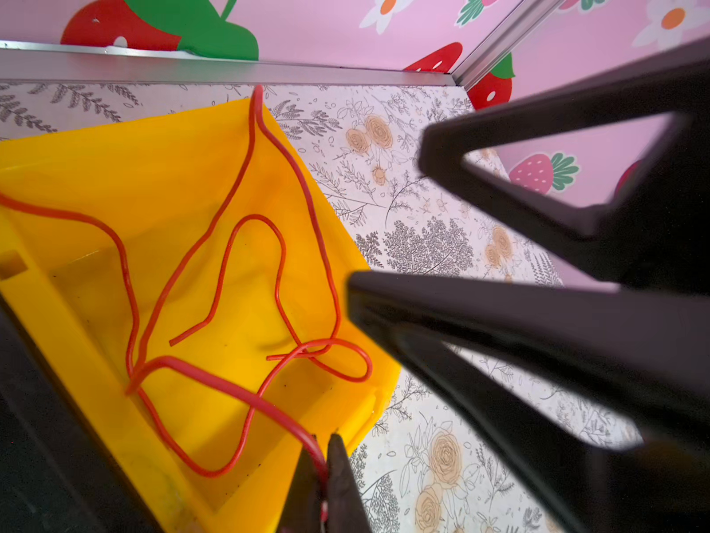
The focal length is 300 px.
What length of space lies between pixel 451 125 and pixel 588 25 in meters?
0.531

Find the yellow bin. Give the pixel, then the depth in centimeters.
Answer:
(142, 152), 10.9 centimeters

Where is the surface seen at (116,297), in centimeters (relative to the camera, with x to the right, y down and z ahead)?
(-12.5, 1.5, 14.3)

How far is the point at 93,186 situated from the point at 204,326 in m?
0.088

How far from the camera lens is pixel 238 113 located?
0.137 m

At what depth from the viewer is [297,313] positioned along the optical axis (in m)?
0.197

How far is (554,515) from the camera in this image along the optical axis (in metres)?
0.062

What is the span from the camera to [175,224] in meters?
0.169

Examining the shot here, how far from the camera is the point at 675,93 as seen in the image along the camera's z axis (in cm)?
7.6

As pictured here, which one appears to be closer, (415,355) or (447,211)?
(415,355)

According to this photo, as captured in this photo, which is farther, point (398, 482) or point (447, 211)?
point (447, 211)

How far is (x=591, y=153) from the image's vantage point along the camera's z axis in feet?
1.614

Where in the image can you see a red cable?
(264, 409)

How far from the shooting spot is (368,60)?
1.265ft

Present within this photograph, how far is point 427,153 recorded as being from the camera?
0.103m

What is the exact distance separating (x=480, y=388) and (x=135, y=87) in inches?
9.92

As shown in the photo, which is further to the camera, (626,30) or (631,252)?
(626,30)

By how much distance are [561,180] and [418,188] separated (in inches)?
12.50

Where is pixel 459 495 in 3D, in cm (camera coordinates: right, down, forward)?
(8.5, 17.8, 24.9)
